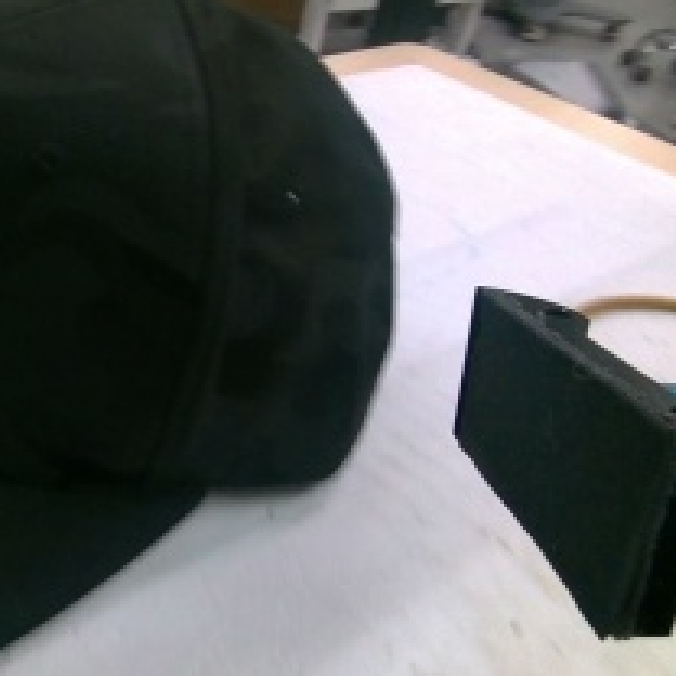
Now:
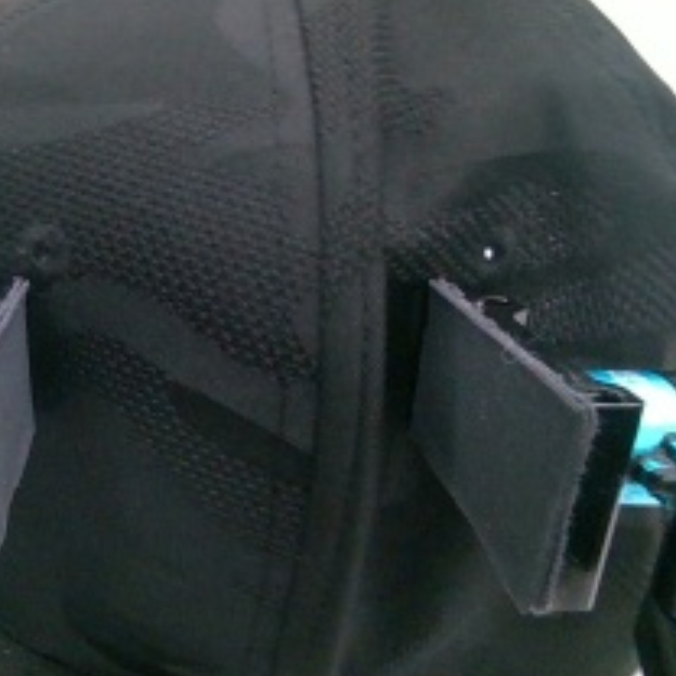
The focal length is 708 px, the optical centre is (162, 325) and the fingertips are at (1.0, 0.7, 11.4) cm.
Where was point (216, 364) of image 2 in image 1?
[149, 228]
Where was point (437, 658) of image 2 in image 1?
[248, 441]
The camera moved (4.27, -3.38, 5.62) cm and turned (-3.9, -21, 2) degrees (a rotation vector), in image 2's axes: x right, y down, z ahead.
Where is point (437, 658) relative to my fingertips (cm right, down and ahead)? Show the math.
Same point in image 1: (248, 441)
Lens distortion: small
Corrected for the turn = (248, 441) rotated by (3.9, 21, -2) degrees = (539, 394)
Disparity in y = 394 - 658 = -264 px
Pixels from centre = 394 - 325 = 69 px
Depth = (focal length * move down - pixels from centre * move ahead) / disparity = (708 * (-3.38) - 69 * 5.62) / (-264) = (-2393.04 - 387.78) / (-264) = -2780.82 / (-264) = 10.5 cm
Right of the camera = (x - centre x) * depth / focal length = (437 - 162) * 10.5 / 708 = 4.1 cm
Down from the camera = (y - centre y) * depth / focal length = (658 - 325) * 10.5 / 708 = 4.9 cm
Offset = (right, down, depth) - fingertips = (4.1, 4.9, 10.5) - (1.0, 0.7, 11.4) = (3.1, 4.2, -0.9) cm
Between the fingers? no
